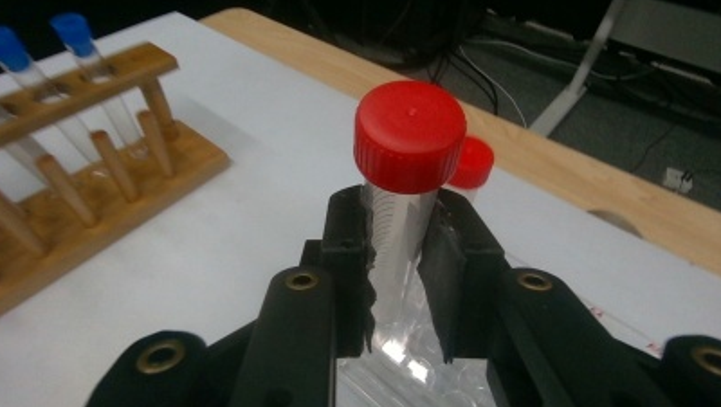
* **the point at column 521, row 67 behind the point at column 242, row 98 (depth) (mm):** 1296
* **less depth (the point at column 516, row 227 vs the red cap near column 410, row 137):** red cap near column 410, row 137
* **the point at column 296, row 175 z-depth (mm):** 316
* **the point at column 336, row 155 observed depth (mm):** 333
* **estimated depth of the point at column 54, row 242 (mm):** 245
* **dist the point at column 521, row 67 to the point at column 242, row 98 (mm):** 1602
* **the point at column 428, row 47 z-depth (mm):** 1527
